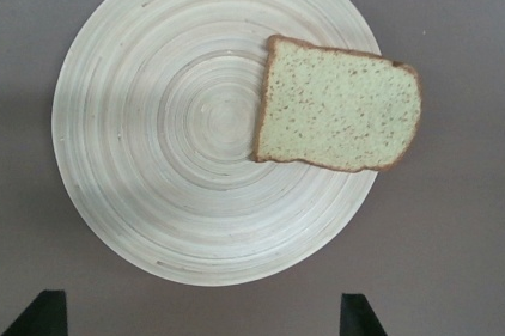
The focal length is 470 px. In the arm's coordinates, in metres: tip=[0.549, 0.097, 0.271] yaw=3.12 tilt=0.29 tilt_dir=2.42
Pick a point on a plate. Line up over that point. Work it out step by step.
Plate: at (157, 98)
Going straight down, the gripper lands at: (157, 121)
Offset right in the picture ~ 0.001 m
Offset up in the picture ~ 0.021 m
Picture right, in the arm's axes = (cos(yaw), sin(yaw)) = (cos(3.12), sin(3.12)) = (-1.000, 0.022)
Picture up, in the arm's axes = (-sin(yaw), cos(yaw)) = (-0.022, -1.000)
Move = offset right * picture right + offset up * picture up = 0.001 * (-1.000, 0.022) + 0.021 * (-0.022, -1.000) = (-0.001, -0.021) m
Goal = tip + move = (0.549, 0.097) + (-0.001, -0.021) = (0.548, 0.076) m
Length of the move = sqrt((-0.001)**2 + (-0.021)**2) = 0.021 m
Already lined up (within 0.02 m)? 0.021 >= 0.02, so no
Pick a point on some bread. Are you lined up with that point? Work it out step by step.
Bread: at (341, 110)
Going straight down, the gripper lands at: (157, 121)
Offset right in the picture ~ 0.160 m
Offset up in the picture ~ 0.005 m
Picture right, in the arm's axes = (cos(yaw), sin(yaw)) = (cos(3.12), sin(3.12)) = (-1.000, 0.022)
Picture up, in the arm's axes = (-sin(yaw), cos(yaw)) = (-0.022, -1.000)
Move = offset right * picture right + offset up * picture up = 0.160 * (-1.000, 0.022) + 0.005 * (-0.022, -1.000) = (-0.160, -0.001) m
Goal = tip + move = (0.549, 0.097) + (-0.160, -0.001) = (0.389, 0.096) m
Length of the move = sqrt((-0.160)**2 + (-0.001)**2) = 0.160 m
Lined up (within 0.02 m)? 0.160 >= 0.02, so no
